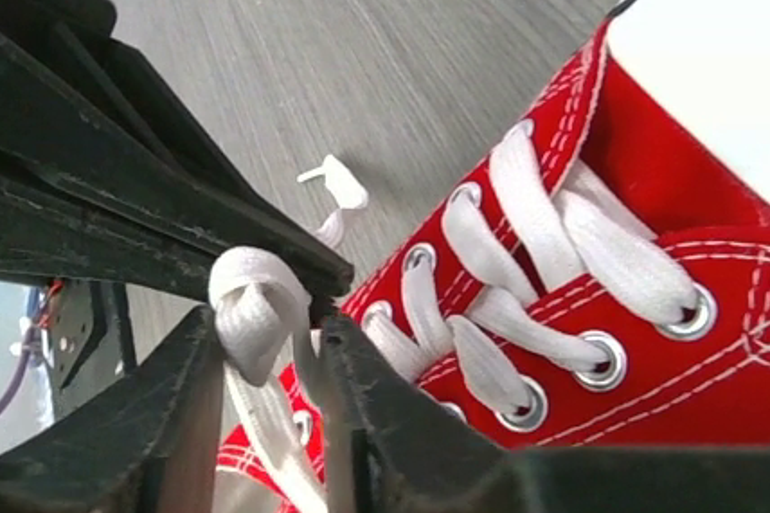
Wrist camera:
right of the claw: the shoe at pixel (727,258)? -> Yes
